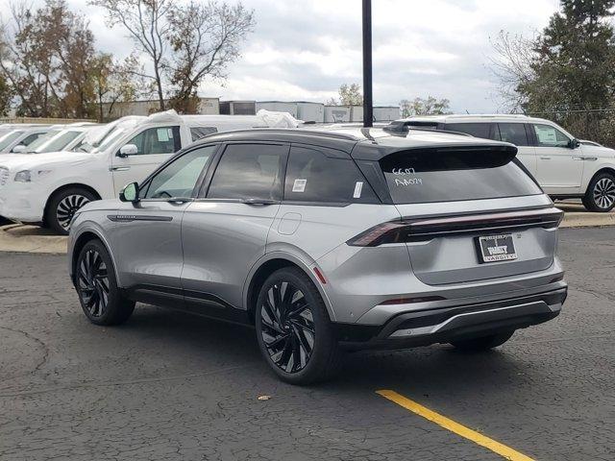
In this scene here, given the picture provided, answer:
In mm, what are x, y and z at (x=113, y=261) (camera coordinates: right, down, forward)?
(-1669, 269, 7453)

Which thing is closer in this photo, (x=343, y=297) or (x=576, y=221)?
(x=343, y=297)

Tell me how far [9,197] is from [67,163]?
1.05 m

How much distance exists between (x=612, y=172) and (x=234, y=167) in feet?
41.8

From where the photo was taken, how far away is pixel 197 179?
685cm

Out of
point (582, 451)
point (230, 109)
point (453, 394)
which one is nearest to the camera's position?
point (582, 451)

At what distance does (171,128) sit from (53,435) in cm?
1028

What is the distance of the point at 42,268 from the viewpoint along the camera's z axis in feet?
37.2

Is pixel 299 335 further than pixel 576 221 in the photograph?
No

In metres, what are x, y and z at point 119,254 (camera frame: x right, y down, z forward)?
(-1.60, 0.20, 7.38)

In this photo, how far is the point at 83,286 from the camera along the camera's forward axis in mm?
7895

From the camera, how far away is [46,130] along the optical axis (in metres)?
20.2

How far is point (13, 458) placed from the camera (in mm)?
4562

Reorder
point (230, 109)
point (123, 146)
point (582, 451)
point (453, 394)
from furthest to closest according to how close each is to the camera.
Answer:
1. point (230, 109)
2. point (123, 146)
3. point (453, 394)
4. point (582, 451)

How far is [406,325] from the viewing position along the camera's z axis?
5.23 metres

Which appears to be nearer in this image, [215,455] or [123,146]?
[215,455]

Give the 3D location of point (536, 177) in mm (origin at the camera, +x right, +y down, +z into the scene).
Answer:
(4431, -1031, 16719)

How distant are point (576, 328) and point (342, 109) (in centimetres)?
3855

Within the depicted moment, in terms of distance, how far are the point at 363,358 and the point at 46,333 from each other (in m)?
2.82

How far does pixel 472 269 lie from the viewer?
17.8 feet

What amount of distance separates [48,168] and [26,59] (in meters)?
42.0

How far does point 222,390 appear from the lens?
575cm

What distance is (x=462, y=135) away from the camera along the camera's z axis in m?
6.42
